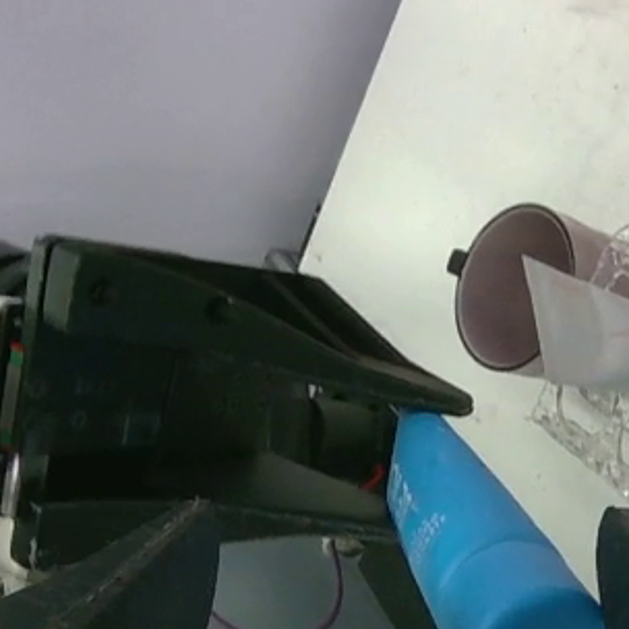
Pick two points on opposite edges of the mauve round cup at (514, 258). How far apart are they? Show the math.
Actual span ≈ 8.7 cm
Edges: (473, 358), (537, 205)
Span in pixels = √((537 − 473)² + (358 − 205)²) = 166 px
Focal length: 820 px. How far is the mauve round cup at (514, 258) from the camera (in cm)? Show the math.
Distance = focal length × actual span ÷ span in pixels = 820 × 8.7 ÷ 166 = 43.0 cm
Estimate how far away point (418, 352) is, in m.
0.639
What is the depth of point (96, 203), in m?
0.742
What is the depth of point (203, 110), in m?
0.741
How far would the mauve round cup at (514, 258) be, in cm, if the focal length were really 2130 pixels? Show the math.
Distance = focal length × actual span ÷ span in pixels = 2130 × 8.7 ÷ 166 = 111.6 cm
